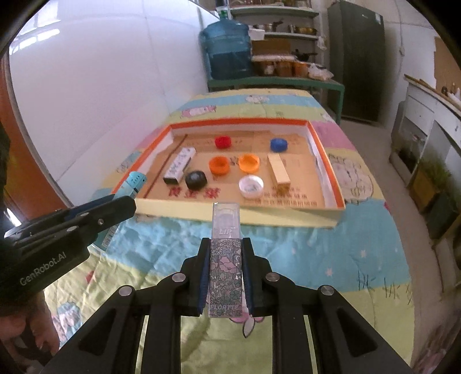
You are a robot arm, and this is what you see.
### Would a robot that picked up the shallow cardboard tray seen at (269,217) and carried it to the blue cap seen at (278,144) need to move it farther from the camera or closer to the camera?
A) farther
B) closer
A

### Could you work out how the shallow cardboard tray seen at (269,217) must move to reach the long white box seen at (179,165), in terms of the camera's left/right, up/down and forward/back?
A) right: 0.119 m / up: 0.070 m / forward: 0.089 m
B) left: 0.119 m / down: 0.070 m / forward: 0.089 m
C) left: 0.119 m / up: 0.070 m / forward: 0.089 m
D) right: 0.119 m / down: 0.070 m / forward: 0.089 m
C

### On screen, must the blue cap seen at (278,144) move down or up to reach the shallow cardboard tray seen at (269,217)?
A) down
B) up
A

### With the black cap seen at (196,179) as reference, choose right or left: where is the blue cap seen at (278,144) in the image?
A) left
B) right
B

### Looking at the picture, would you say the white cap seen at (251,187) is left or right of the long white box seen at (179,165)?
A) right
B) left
A

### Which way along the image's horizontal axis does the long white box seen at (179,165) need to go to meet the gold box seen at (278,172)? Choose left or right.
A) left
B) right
B

